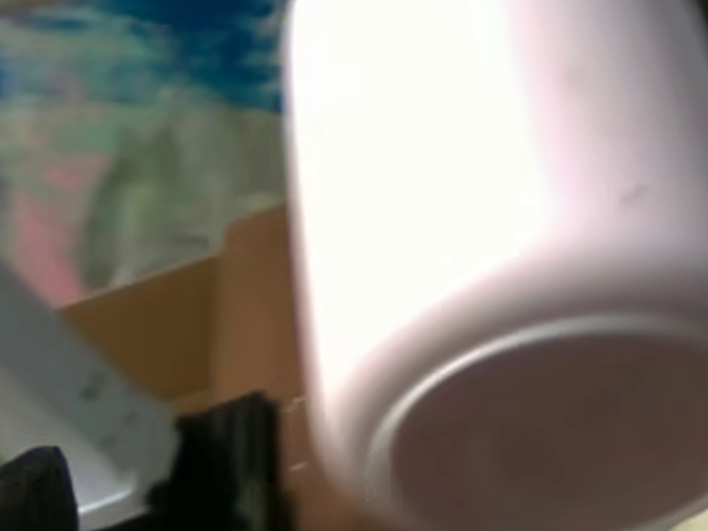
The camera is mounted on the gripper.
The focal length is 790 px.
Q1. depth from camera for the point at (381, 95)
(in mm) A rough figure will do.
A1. About 97 millimeters.

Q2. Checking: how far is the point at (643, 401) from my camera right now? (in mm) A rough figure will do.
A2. Looks like 85 millimeters.

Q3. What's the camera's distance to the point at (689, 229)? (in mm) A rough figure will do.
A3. Estimated at 76 millimeters.

